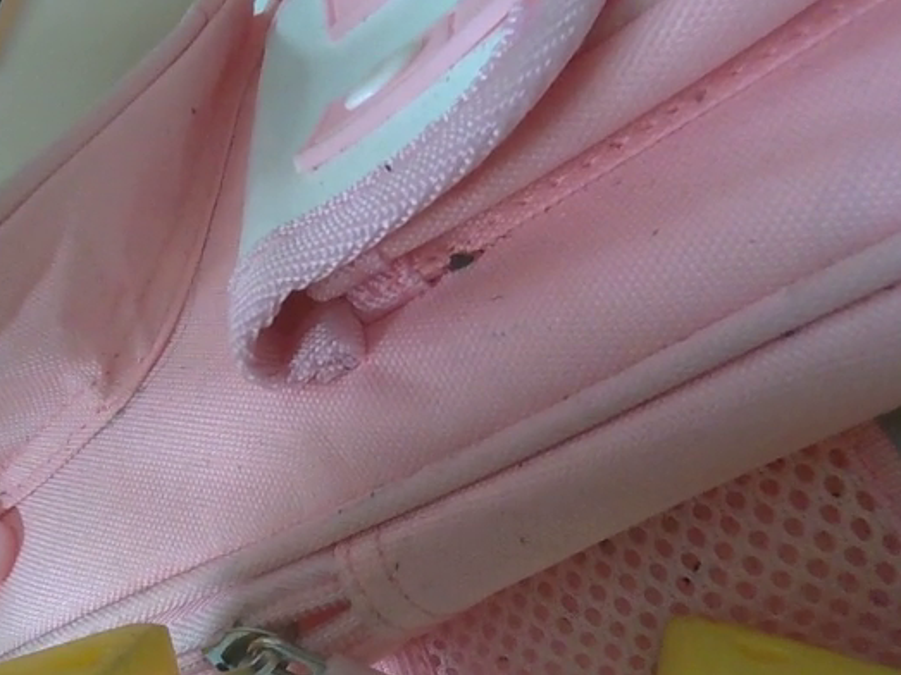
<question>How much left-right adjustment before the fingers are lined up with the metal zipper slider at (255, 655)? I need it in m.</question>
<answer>Should be 0.023 metres to the left.</answer>
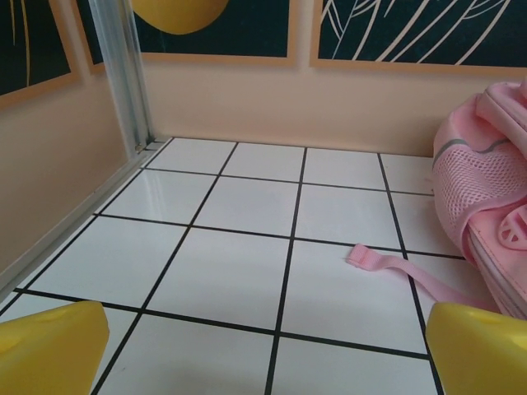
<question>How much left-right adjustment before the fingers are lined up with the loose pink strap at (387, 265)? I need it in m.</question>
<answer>Should be 0.101 metres to the right.</answer>
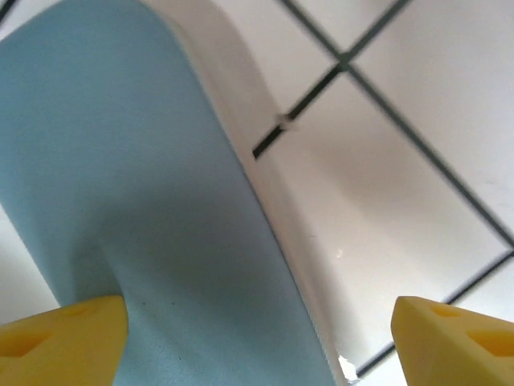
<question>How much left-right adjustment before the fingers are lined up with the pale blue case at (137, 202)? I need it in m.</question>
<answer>Should be 0.036 metres to the left.</answer>
